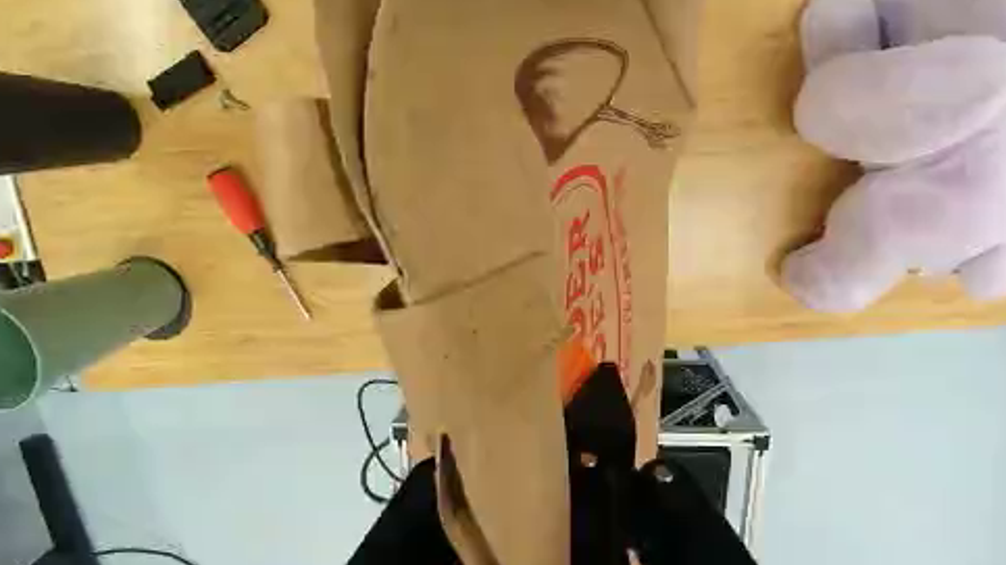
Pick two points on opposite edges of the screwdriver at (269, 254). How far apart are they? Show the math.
Physical size: about 17.0 cm
Endpoints: (219, 170), (309, 320)
Size in the image = sqrt((309 - 219)^2 + (320 - 170)^2) = 175 px
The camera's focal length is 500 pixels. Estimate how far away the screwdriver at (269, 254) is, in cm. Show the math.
Depth = focal length * physical size / size in the image = 500 * 17.0 / 175 = 48.6 cm
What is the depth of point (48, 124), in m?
0.39
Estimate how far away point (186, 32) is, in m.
0.47
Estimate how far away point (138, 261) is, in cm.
50.9
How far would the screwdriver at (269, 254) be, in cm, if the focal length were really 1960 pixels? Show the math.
Depth = focal length * physical size / size in the image = 1960 * 17.0 / 175 = 190.4 cm
